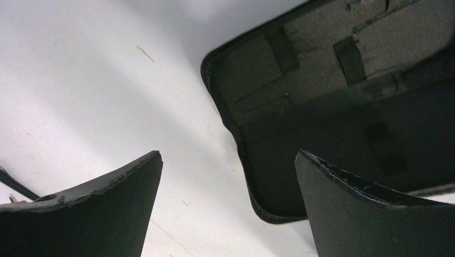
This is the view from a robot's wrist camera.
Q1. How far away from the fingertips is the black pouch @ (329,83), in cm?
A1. 12.9 cm

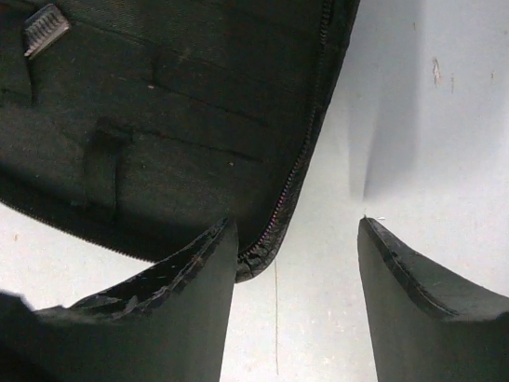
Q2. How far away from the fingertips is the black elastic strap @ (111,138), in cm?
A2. 8.7 cm

